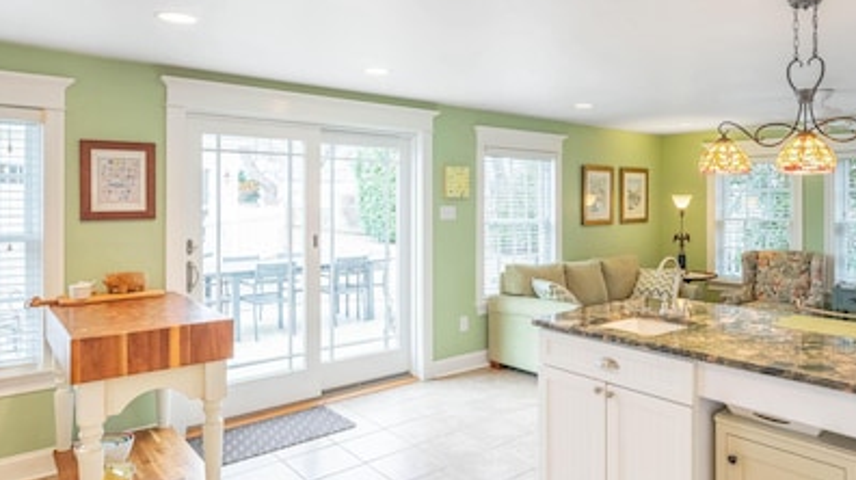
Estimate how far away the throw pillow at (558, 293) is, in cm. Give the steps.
Endpoints: (531, 281), (580, 303)
True size ≈ 44.2 cm
Size in the image = √((580 - 531)² + (303 - 281)²) = 54 px
Focal length ≈ 610 px
Depth = focal length · true size / size in the image = 610 · 44.2 / 54 = 499.3 cm
